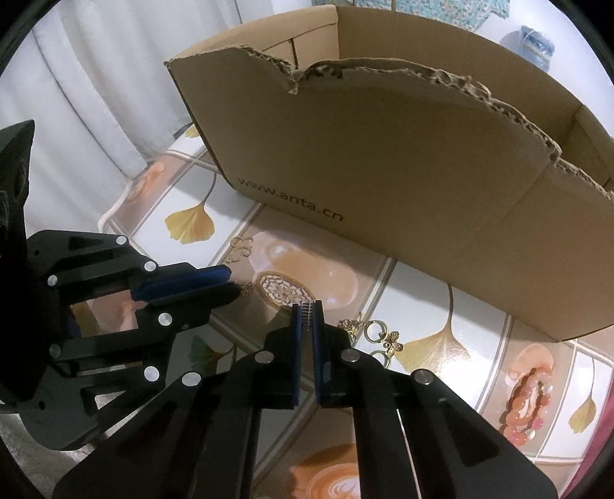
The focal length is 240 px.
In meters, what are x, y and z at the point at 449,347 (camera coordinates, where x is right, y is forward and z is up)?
(0.083, 0.109, -0.053)

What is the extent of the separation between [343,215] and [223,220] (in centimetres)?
8.9

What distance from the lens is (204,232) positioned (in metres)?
0.16

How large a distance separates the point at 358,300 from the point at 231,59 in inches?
5.13

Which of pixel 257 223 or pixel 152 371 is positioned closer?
pixel 152 371

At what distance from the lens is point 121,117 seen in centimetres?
66.0

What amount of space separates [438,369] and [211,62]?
18.2cm

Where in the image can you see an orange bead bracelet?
[528, 399]

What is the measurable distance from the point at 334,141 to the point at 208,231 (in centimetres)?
11.7

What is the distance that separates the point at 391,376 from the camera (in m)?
0.07

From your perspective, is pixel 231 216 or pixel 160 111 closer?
pixel 231 216

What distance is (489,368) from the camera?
97 mm

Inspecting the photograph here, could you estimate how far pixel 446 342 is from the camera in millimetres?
110

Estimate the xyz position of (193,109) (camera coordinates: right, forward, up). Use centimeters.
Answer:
(-5.9, 10.0, 7.7)

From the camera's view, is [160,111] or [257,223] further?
[160,111]

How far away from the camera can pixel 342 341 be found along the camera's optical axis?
0.09 meters

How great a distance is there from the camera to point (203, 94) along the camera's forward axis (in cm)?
8.4

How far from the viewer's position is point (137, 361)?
0.08 meters
